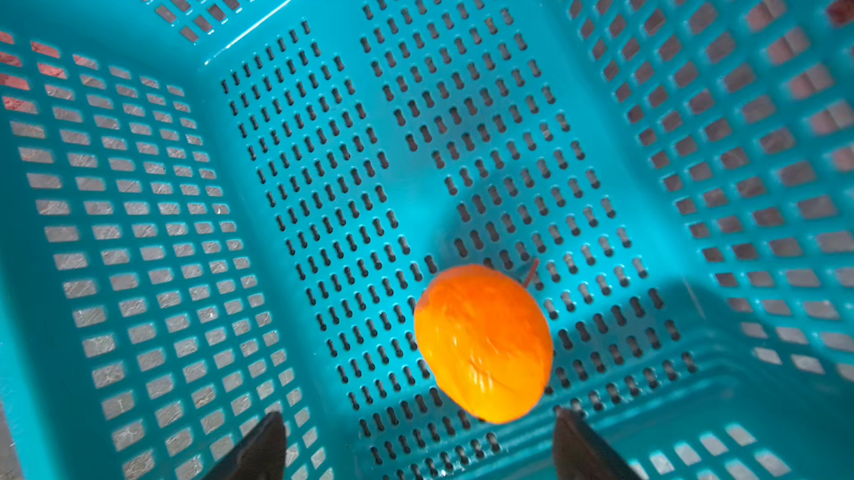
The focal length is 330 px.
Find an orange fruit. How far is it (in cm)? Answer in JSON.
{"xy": [483, 342], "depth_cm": 12.0}
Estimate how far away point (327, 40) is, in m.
0.19
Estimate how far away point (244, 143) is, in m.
0.20
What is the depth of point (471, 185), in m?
0.17
